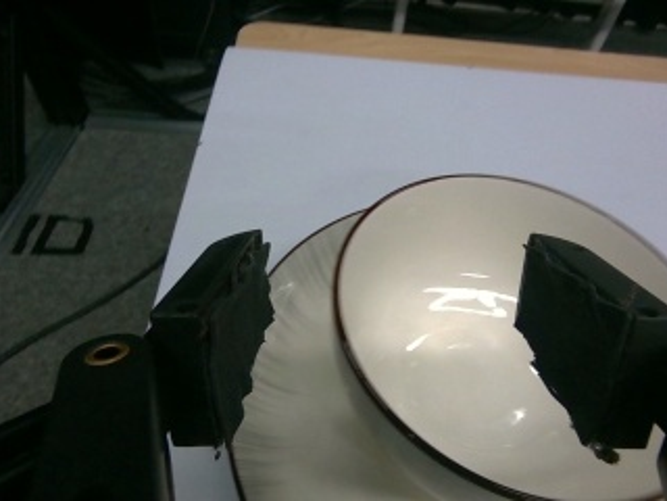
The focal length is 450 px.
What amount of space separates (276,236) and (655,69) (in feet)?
1.501

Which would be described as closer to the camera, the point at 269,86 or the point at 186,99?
the point at 269,86

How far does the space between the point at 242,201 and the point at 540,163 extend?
19.5cm

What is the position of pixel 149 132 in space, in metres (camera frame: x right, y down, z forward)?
(-0.525, -0.336, 1.311)

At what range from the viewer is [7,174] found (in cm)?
110.7

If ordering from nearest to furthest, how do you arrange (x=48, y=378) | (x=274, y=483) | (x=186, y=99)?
(x=274, y=483) < (x=48, y=378) < (x=186, y=99)

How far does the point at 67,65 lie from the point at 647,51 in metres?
2.196

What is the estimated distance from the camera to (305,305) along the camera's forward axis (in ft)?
0.626

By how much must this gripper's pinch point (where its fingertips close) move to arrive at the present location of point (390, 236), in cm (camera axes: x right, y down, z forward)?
(0.6, -1.2, 5.1)

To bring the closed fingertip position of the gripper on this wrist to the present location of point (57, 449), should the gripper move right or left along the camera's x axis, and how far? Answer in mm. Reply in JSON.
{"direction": "left", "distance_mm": 46}

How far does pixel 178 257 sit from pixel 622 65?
0.474 meters

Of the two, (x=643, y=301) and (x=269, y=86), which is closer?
(x=643, y=301)

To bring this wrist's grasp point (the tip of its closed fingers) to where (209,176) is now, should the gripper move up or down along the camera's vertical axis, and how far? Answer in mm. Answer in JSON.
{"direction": "up", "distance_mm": 50}

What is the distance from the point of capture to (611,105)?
0.354 m

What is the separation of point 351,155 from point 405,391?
0.156 meters

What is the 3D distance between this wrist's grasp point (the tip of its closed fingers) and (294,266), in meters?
0.083

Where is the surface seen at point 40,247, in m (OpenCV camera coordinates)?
(-0.647, -0.007, 1.023)

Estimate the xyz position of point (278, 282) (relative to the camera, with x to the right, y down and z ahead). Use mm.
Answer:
(-22, 13, 184)

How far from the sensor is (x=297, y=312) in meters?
0.187

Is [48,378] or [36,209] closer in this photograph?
[48,378]

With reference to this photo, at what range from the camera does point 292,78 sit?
0.339 metres

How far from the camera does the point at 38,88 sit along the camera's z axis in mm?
1206

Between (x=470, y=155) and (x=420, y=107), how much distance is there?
59mm

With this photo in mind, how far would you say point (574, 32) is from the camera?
1.910m

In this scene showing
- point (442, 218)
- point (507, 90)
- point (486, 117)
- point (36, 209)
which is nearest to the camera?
point (442, 218)

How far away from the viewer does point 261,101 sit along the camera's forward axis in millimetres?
315

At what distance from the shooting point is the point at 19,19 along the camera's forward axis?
105.5 centimetres
